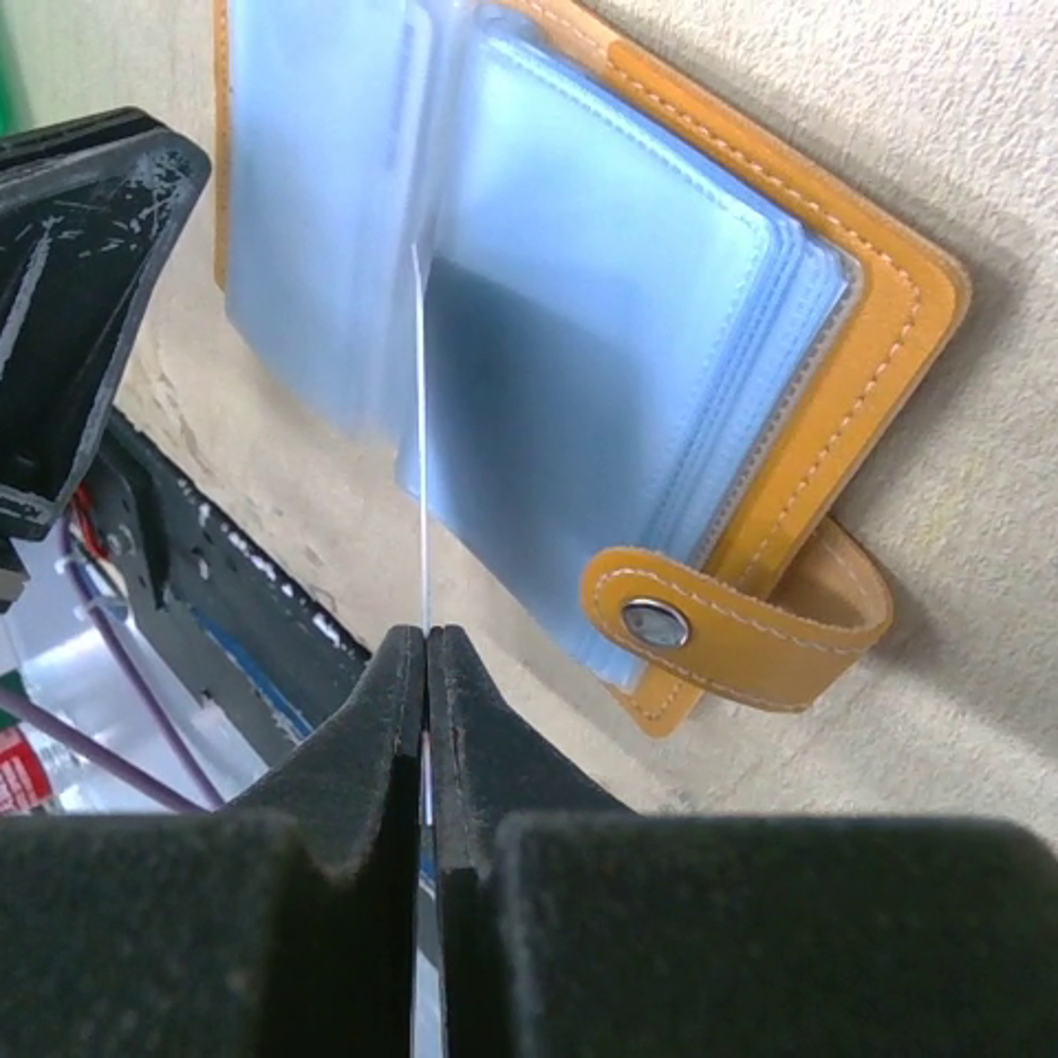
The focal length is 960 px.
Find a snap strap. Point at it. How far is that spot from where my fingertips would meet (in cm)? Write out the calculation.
Where the fingertips would meet: pixel (426, 642), depth ≈ 15.0 cm
Snap strap: pixel (719, 618), depth ≈ 12.2 cm
Ahead = object depth - fingertip depth = 12.2 - 15.0 = -2.8 cm
Right of the fingertips ≈ 3.8 cm
Down from the fingertips ≈ -0.6 cm
Straight-line distance = √(ahead² + right² + down²) = √((-2.8)² + 3.8² + (-0.6)²) = 4.8 cm
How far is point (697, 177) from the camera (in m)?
0.116
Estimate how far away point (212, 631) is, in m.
0.372
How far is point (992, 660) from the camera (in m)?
0.124
